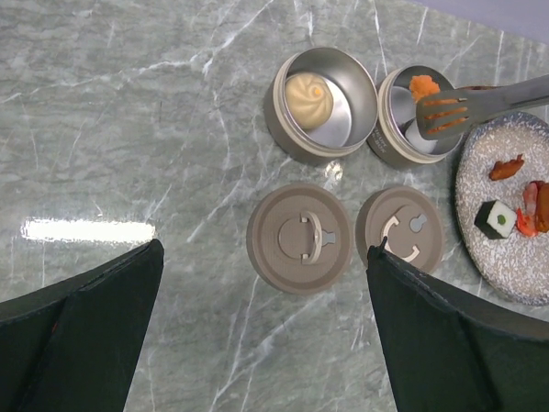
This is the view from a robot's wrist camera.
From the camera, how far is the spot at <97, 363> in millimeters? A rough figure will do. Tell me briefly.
98 millimeters or so.
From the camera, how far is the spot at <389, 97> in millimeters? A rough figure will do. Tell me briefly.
386 millimeters or so.
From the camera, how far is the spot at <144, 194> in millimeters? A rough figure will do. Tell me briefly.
341 millimeters or so.
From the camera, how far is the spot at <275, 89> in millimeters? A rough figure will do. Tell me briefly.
356 millimeters or so.
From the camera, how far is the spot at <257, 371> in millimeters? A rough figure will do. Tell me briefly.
354 millimeters or so.
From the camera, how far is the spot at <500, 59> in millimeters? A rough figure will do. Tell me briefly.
543 millimeters or so.
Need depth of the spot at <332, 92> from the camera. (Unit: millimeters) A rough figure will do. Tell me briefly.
Close to 408 millimeters.
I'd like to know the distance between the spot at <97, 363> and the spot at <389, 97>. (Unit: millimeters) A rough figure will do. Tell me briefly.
About 373 millimeters, straight-line.
